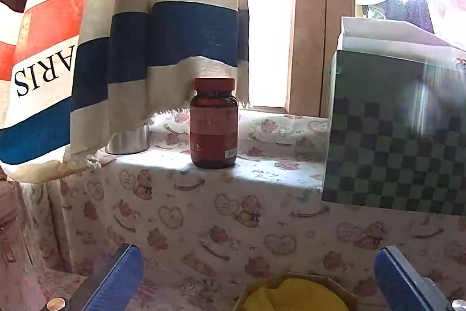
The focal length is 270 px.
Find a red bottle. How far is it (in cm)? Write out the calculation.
Pixel: (214, 109)
Opposite edges: (212, 168), (214, 78)
Size in the image = sqrt((214 - 212)**2 + (168 - 78)**2) = 90 px
Real size ~ 10.1 cm
Distance from the camera = focal length * real size / size in the image = 270 * 10.1 / 90 = 30.3 cm
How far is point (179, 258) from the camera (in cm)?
33.1
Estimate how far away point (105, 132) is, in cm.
24.3
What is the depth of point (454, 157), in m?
0.197
